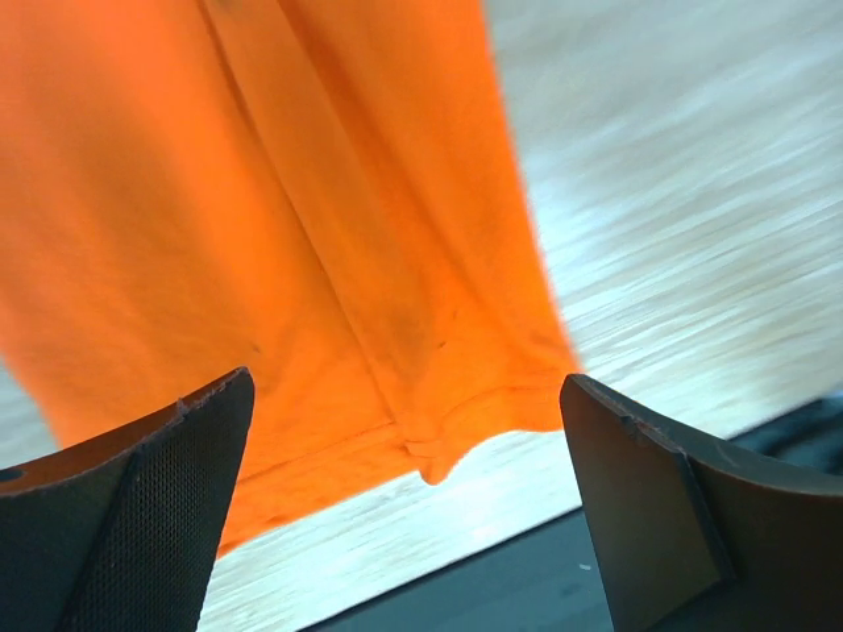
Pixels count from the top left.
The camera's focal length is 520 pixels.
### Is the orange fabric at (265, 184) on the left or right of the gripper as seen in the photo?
left

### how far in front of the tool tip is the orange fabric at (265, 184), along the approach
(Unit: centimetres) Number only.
7.1

